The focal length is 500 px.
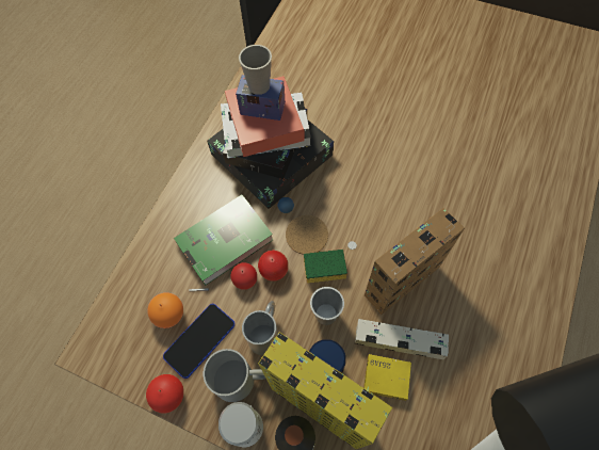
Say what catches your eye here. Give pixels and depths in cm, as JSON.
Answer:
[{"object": "bottle", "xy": [295, 437], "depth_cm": 80.6}, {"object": "box", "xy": [261, 102], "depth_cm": 106.6}, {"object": "coaster", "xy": [306, 235], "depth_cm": 119.2}]

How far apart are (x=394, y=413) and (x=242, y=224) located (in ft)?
1.730

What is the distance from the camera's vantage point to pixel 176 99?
8.490 feet

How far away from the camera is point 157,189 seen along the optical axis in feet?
7.732

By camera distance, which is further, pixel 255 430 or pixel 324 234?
pixel 324 234

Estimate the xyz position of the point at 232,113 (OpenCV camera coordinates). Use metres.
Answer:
(-0.151, -0.253, 1.122)

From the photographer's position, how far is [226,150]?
3.851 feet

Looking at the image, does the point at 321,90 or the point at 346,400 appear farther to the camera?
the point at 321,90

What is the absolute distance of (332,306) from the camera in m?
1.115

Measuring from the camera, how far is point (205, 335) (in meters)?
1.089

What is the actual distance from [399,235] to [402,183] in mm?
142

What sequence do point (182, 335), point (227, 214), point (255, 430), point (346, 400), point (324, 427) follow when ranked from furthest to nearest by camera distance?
point (227, 214) → point (182, 335) → point (324, 427) → point (255, 430) → point (346, 400)

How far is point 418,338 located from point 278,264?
33.3cm

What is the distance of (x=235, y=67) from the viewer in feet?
8.770

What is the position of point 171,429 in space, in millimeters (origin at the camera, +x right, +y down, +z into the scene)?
(-490, 778, 1900)

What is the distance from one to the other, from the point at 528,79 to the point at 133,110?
191.3 cm

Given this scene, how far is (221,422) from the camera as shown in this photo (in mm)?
917

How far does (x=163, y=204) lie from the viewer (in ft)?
4.072
